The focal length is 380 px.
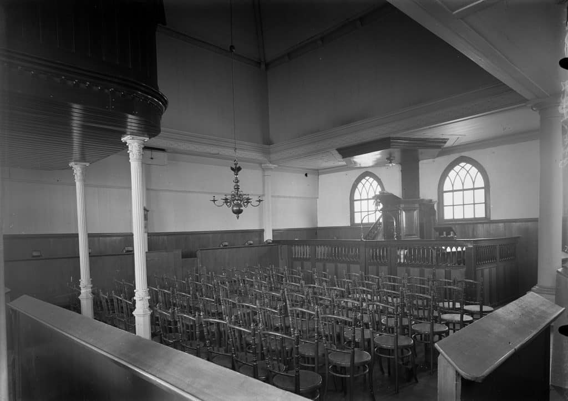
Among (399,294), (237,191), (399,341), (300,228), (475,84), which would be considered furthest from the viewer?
(300,228)

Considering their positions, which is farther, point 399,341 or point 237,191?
point 237,191

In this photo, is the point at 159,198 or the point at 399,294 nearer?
the point at 399,294

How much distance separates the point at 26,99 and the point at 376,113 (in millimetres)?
8262

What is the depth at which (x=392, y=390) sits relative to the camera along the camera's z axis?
13.2 ft

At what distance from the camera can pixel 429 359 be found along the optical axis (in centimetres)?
489

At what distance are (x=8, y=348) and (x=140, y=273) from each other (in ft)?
16.8

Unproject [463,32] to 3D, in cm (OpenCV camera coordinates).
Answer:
(163, -153, 345)

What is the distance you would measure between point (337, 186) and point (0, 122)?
1632 cm

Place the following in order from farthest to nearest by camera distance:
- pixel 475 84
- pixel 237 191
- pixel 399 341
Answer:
pixel 237 191
pixel 475 84
pixel 399 341

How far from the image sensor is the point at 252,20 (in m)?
13.0

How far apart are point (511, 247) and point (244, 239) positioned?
8.79 metres

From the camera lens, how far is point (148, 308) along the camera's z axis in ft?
19.5

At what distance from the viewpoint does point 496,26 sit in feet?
11.2

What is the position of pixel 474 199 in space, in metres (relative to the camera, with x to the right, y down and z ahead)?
(6.28, -0.02, 12.48)

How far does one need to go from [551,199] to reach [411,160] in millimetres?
6824

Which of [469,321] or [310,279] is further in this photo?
[310,279]

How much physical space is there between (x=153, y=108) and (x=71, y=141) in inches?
68.8

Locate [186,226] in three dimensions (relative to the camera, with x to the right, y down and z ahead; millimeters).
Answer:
(-3351, 897, 13023)

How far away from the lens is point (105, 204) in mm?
11109

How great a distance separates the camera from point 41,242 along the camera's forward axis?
9.66 meters

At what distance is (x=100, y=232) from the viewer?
10891 millimetres

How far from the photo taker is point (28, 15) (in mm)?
3496
